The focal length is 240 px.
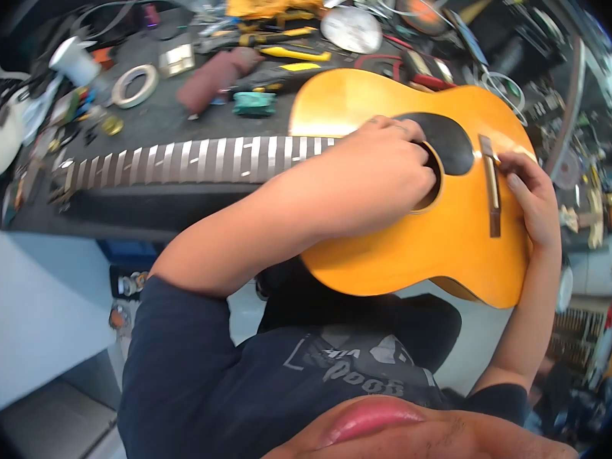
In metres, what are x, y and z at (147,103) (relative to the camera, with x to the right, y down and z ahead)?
(-0.291, -0.232, 0.311)

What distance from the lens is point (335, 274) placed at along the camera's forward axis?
0.238m

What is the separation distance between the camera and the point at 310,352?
0.270 metres

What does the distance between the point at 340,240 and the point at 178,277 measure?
183mm

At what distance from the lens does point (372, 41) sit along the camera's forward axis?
0.354 meters

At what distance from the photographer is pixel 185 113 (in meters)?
0.315

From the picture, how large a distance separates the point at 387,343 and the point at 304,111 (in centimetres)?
39.1

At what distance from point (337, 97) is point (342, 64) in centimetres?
18.2

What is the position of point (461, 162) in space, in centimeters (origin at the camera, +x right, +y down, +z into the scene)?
(27.4, -11.7, 33.4)

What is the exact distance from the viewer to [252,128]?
329 millimetres

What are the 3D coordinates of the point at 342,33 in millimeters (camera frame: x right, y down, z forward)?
(75, -388, 340)

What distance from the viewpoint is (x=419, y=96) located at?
0.844ft

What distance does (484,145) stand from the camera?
25.7 cm

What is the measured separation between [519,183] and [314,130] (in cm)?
28.2

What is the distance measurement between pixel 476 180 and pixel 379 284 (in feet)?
0.662

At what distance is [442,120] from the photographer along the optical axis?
30.0 cm

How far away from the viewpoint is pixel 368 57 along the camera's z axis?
1.173 feet
